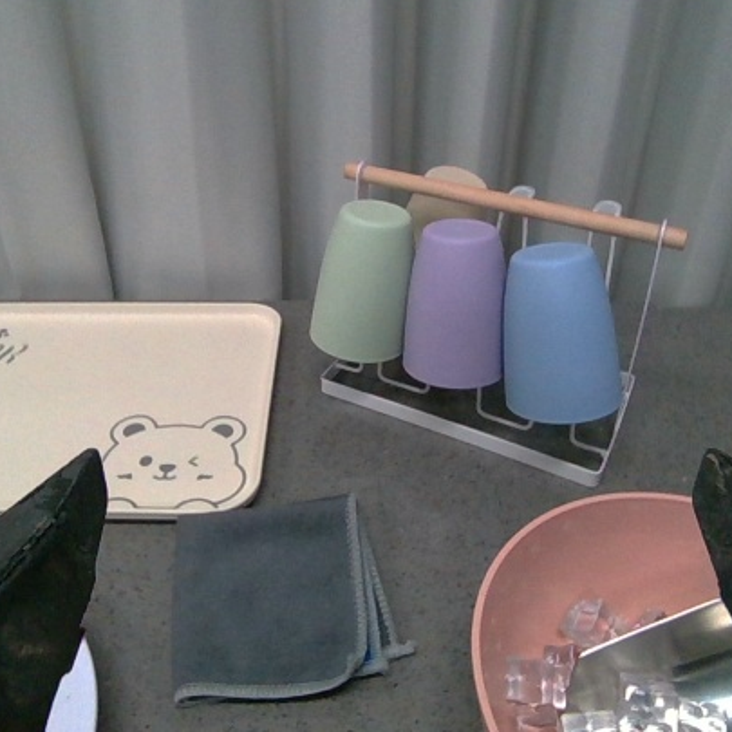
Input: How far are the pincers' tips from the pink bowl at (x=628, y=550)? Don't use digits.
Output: Thirteen inches
